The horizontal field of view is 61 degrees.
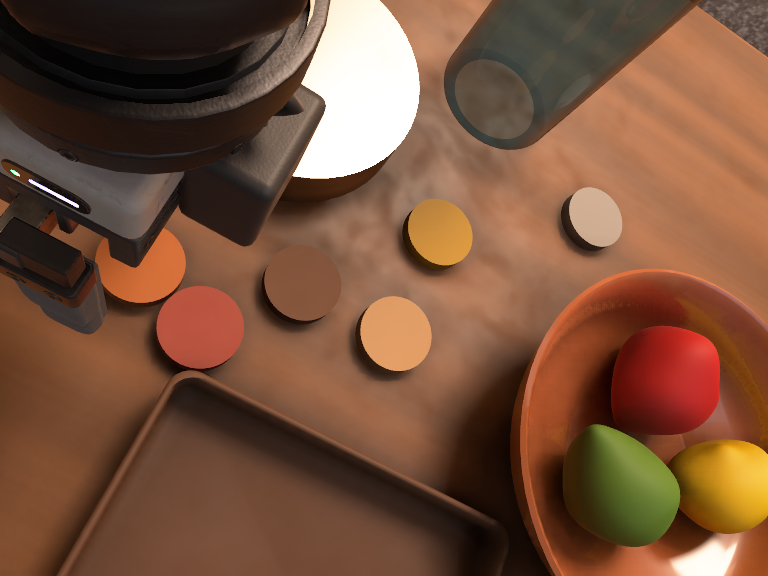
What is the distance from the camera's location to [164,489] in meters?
0.259

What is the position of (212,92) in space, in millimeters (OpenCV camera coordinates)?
(-30, -34, 114)

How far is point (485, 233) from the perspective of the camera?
1.143 ft

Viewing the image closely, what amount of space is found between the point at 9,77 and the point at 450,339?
25.0 cm

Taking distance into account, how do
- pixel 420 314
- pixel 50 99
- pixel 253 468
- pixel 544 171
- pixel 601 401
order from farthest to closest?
pixel 544 171 → pixel 601 401 → pixel 420 314 → pixel 253 468 → pixel 50 99

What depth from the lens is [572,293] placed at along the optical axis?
1.172 ft

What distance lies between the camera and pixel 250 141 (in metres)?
0.144

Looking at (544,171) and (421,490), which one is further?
(544,171)

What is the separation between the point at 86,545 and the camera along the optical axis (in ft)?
0.791

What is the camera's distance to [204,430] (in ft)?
0.885

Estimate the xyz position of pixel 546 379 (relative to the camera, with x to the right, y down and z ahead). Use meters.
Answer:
(0.080, 0.045, 0.318)

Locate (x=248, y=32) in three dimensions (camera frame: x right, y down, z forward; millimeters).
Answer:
(-21, -40, 102)

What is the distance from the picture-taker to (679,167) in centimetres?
41.3

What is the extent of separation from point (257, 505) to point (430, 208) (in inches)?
6.47

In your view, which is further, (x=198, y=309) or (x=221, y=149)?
(x=198, y=309)

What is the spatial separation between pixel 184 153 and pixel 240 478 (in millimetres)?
180

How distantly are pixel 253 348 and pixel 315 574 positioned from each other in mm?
99

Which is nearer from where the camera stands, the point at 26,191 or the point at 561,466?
the point at 26,191

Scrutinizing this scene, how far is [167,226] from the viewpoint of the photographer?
29.1cm

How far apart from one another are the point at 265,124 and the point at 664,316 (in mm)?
272

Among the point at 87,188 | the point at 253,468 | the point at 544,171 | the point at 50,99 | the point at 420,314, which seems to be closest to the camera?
the point at 50,99

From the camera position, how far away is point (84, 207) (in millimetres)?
133

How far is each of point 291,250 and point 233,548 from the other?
130mm
